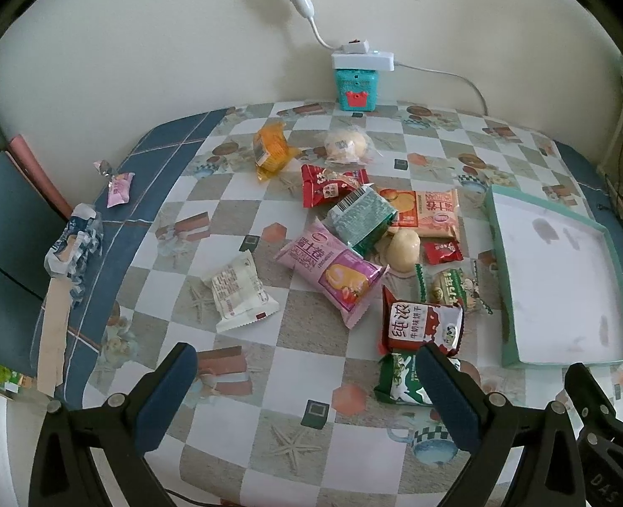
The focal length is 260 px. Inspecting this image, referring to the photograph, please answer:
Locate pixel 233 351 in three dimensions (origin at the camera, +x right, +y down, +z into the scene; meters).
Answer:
(-0.078, 0.097, 0.236)

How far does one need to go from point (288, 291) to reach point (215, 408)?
0.143 metres

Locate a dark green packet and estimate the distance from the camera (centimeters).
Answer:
[363,215], 26.0 centimeters

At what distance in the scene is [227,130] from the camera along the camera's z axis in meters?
0.480

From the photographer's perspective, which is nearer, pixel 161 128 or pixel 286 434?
pixel 286 434

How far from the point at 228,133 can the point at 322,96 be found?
0.225m

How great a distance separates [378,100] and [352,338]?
50.2 centimetres

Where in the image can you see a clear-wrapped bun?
[346,146]

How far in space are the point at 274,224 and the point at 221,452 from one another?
0.870ft

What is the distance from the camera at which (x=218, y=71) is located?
470 millimetres

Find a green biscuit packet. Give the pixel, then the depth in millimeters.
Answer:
[398,381], 181 millimeters

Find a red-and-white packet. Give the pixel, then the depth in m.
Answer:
[421, 326], 0.197 m

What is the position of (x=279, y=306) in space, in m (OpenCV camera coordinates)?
(-0.033, 0.053, 0.253)

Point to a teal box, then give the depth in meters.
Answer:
(356,88), 0.413 meters

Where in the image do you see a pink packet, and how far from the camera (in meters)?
[332,272], 0.232 meters

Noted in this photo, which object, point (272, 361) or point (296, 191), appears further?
point (296, 191)

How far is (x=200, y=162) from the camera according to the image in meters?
0.427

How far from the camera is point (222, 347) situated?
23.9cm

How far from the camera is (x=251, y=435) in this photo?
185 mm

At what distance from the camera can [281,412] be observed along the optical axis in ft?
0.646

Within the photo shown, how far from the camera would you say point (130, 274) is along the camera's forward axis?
30.6cm

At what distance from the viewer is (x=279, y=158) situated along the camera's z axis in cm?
34.9

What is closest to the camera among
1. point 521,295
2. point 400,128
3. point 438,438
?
point 438,438
